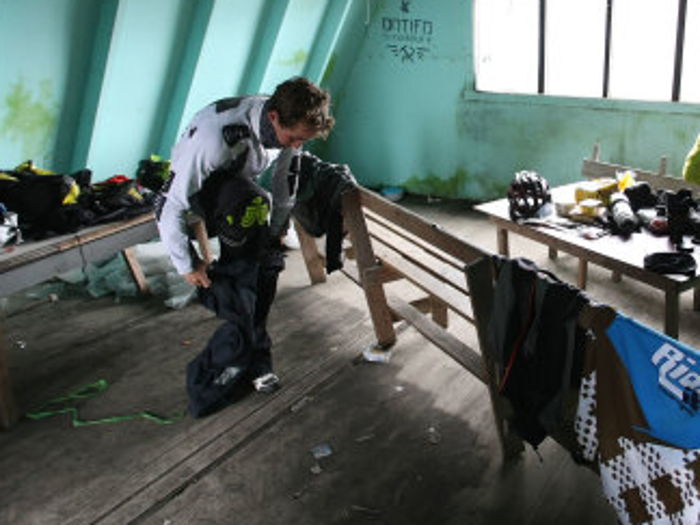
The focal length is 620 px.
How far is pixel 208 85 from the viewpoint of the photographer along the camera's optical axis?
5.83m

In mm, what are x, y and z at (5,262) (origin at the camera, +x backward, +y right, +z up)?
(-3331, -1745, 18)

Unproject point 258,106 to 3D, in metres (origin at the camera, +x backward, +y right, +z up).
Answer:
(-3.02, -0.44, 0.77)

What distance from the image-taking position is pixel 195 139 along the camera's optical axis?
2.95 m

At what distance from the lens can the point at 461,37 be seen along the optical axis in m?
6.70

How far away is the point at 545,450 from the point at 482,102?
4.65 metres

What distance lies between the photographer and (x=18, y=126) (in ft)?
15.4

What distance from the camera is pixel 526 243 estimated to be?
5984mm

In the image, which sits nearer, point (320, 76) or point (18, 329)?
point (18, 329)

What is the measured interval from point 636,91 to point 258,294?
459 cm

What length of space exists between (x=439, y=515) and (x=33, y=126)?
13.2 ft

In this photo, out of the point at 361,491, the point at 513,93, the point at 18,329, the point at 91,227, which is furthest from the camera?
the point at 513,93

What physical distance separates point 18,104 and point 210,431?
9.40ft

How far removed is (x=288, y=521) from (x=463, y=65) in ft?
17.8

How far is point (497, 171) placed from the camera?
7028 millimetres

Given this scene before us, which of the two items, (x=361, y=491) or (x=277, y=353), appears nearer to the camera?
(x=361, y=491)

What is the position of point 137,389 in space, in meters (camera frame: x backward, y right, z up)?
(-3.83, -1.23, -0.72)

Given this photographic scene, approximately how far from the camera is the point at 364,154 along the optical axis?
7.93 metres

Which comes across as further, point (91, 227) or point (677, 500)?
point (91, 227)

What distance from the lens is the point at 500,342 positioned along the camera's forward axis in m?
2.47

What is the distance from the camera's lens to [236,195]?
3043 millimetres

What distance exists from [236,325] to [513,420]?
1.54 m

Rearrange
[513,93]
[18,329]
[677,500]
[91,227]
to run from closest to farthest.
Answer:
[677,500], [91,227], [18,329], [513,93]
